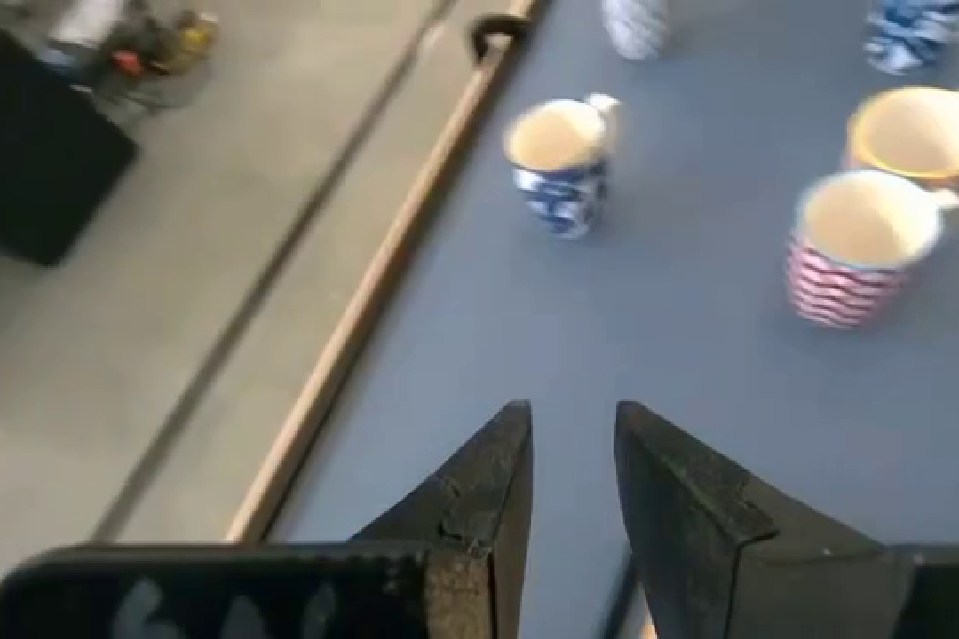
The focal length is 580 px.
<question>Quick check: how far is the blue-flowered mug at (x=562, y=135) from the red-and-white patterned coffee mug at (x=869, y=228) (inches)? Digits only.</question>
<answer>10.0</answer>
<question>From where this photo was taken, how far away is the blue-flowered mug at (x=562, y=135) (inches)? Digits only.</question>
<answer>19.9</answer>
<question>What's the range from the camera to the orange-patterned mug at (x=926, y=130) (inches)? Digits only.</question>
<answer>16.4</answer>
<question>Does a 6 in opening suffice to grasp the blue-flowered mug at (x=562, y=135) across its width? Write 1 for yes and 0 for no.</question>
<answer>1</answer>
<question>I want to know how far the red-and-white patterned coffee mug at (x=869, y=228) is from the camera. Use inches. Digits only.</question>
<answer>15.7</answer>
